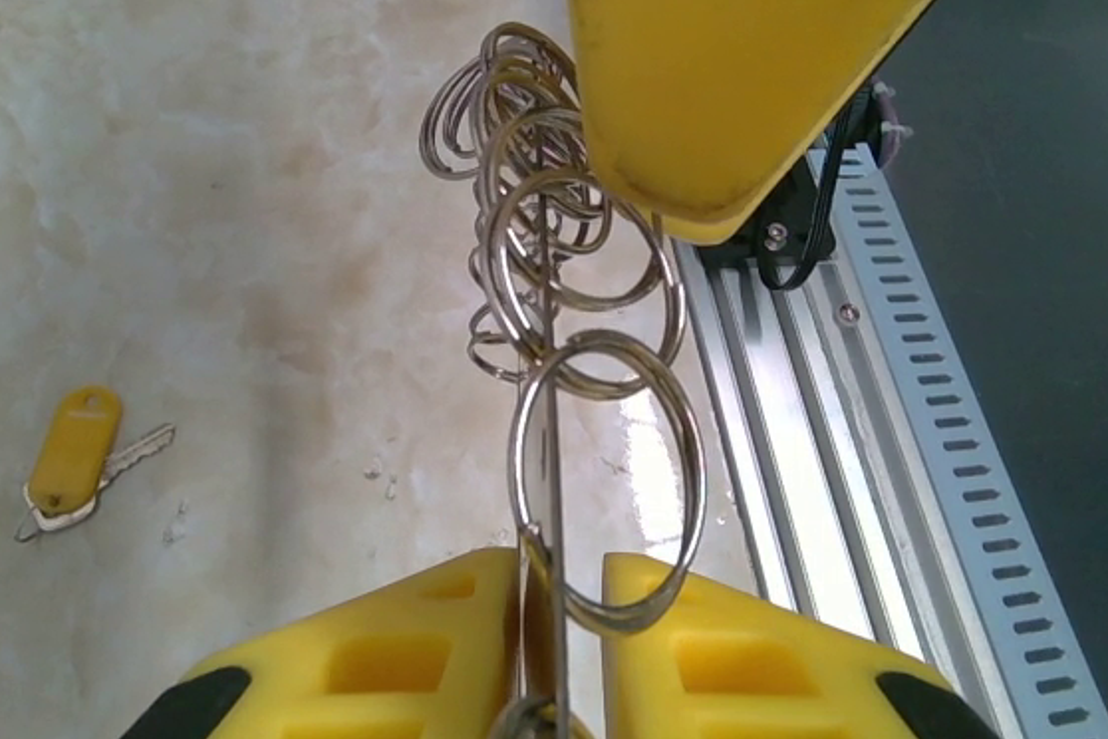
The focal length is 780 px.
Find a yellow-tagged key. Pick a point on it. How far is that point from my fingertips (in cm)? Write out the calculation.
Where the fingertips would meet: pixel (563, 589), depth ≈ 9.4 cm
Yellow-tagged key: pixel (64, 475), depth ≈ 27.6 cm
Forward = object depth - fingertip depth = 27.6 - 9.4 = 18.2 cm
Right of the fingertips ≈ -17.7 cm
Down from the fingertips ≈ 2.7 cm
Straight-line distance = √(forward² + right² + down²) = √(18.2² + (-17.7)² + 2.7²) = 25.5 cm
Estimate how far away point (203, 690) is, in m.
0.06
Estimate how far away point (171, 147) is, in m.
0.36
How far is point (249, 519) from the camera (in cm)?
28.6
